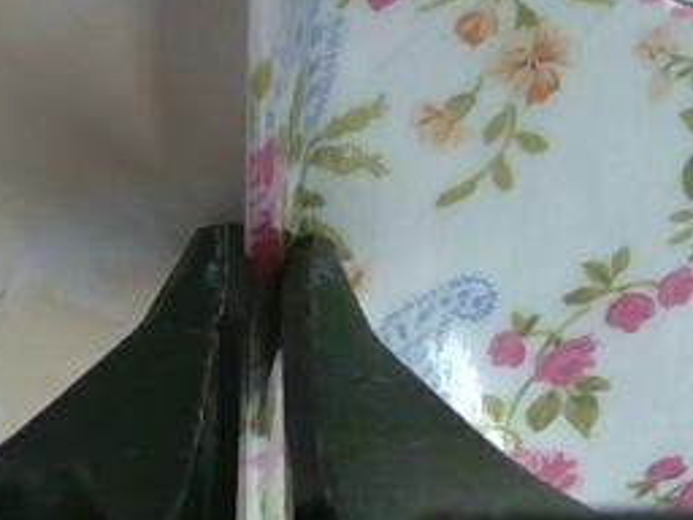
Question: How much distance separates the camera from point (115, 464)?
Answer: Close to 79 millimeters.

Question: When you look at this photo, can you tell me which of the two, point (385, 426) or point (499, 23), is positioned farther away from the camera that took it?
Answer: My answer is point (499, 23).

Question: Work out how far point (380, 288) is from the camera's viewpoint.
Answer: Its depth is about 154 millimeters.

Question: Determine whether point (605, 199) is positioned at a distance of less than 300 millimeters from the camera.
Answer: yep

